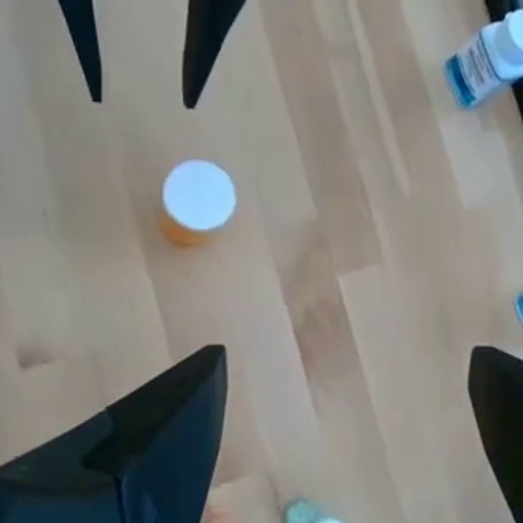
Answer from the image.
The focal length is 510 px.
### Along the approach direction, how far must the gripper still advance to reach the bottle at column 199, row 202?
~0.221 m

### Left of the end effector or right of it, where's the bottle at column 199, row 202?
left

